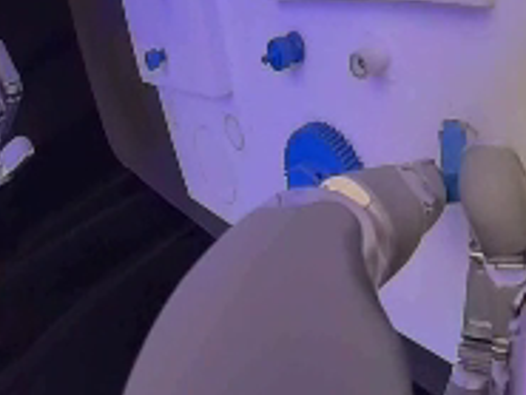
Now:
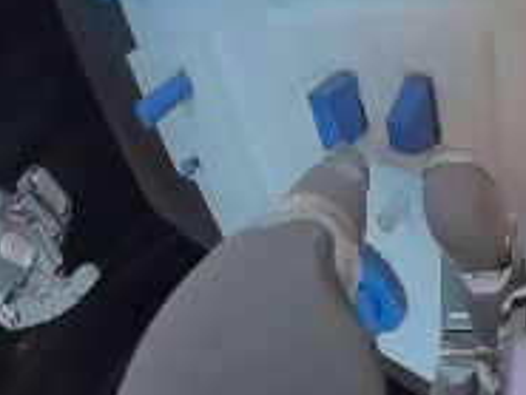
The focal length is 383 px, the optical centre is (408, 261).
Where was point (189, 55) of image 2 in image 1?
out of view
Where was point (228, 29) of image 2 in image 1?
out of view
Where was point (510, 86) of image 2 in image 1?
out of view
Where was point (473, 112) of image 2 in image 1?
out of view
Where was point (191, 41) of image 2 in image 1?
out of view
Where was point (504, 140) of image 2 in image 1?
out of view
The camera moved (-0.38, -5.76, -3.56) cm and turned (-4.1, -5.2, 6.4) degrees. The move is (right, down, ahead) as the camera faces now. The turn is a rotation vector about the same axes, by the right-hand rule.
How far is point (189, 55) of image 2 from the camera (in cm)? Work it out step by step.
Match in image 1: out of view, so can't triangulate
Depth ≈ 21.3 cm
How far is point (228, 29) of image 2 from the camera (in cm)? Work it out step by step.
Match in image 1: out of view, so can't triangulate
Depth ≈ 18.7 cm
